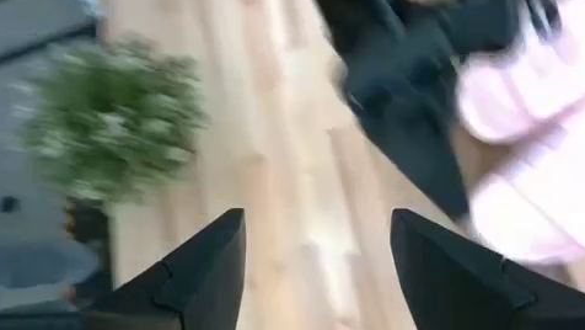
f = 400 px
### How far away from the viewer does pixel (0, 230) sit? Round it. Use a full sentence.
Looking through the camera, pixel (0, 230) is about 63 inches away.

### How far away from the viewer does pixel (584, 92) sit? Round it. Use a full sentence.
Looking through the camera, pixel (584, 92) is about 15 inches away.

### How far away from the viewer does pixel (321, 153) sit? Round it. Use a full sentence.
Looking through the camera, pixel (321, 153) is about 20 inches away.

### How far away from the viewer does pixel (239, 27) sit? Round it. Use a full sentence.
Looking through the camera, pixel (239, 27) is about 23 inches away.

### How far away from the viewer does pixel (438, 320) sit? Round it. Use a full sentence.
Looking through the camera, pixel (438, 320) is about 3 inches away.

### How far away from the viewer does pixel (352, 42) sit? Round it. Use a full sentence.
Looking through the camera, pixel (352, 42) is about 10 inches away.

